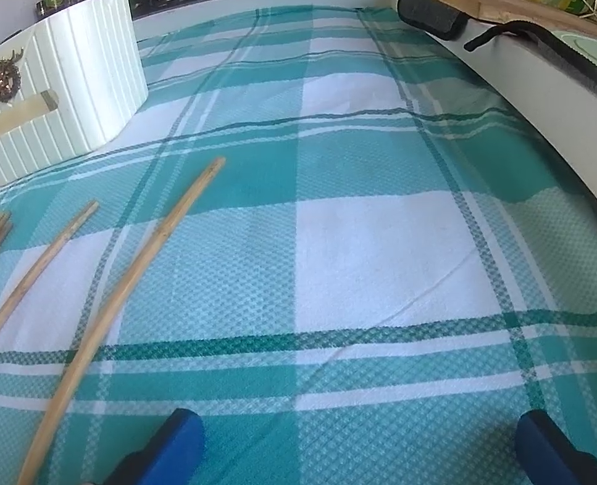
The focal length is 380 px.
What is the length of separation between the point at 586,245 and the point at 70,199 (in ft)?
1.01

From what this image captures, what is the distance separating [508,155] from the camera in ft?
0.66

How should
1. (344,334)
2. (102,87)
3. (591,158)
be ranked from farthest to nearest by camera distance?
(102,87), (591,158), (344,334)

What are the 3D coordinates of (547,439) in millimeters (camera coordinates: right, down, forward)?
(61, 48, 70)

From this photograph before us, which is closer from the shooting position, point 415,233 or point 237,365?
point 237,365

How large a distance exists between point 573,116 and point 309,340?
0.596 ft

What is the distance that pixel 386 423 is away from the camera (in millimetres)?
102

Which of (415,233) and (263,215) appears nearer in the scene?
(415,233)

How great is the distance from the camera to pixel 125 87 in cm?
30.3

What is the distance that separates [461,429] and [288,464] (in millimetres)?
53

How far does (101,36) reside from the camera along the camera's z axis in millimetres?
248

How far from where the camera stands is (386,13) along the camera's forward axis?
0.59 meters

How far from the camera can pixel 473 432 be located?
0.310 ft

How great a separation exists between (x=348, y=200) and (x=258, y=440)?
0.12 meters

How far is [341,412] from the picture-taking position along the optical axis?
107 mm

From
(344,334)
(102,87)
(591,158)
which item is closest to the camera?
(344,334)

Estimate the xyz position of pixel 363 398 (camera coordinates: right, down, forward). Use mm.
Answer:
(19, 48, 109)

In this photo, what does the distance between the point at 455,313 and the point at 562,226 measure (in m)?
0.08

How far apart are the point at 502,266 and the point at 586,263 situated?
44 mm

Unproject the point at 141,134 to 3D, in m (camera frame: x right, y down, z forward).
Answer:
(-0.127, -0.089, 0.280)

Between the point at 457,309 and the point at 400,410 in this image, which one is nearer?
the point at 400,410

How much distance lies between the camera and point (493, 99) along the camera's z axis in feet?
0.83

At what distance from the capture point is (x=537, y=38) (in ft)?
0.62
